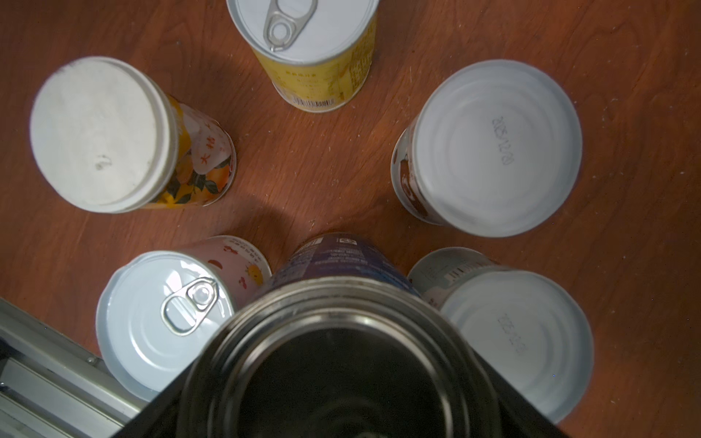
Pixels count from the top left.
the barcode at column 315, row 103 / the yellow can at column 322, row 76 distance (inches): 1.3
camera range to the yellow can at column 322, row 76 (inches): 5.1
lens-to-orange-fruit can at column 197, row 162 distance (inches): 5.5
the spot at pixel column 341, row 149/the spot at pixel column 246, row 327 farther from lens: spot at pixel column 341, row 149
